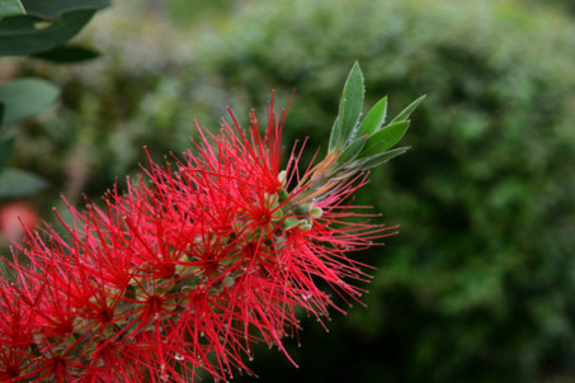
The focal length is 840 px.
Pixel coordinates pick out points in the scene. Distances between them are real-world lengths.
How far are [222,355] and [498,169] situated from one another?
194 inches

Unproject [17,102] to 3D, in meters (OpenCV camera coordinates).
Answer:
(-0.36, -0.12, 1.13)

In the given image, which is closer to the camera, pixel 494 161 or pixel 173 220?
pixel 173 220

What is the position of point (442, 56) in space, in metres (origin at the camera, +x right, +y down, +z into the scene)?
(1.01, -0.88, 5.45)

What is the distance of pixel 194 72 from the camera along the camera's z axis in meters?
5.42

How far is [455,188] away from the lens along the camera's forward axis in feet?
17.7

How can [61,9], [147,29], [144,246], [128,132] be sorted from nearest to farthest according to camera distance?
[144,246] < [61,9] < [128,132] < [147,29]

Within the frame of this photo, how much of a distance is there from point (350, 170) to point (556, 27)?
6.56m

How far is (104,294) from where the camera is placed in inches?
24.9

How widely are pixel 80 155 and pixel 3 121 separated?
3.55 m

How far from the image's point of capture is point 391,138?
22.2 inches

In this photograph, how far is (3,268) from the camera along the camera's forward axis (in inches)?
30.0

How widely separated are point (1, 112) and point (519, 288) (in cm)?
518

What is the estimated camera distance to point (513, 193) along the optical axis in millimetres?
5300

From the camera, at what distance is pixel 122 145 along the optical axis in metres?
4.70

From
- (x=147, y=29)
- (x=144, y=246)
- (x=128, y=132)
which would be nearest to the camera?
(x=144, y=246)

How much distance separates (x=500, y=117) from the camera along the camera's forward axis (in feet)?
17.8

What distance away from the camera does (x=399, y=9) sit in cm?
562

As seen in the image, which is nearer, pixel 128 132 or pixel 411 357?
pixel 128 132

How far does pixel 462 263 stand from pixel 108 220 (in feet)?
16.0

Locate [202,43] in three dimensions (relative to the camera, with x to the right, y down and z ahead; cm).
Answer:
(-57, -100, 567)

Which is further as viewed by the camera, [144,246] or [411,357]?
[411,357]

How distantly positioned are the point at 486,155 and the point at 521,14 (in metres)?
1.58
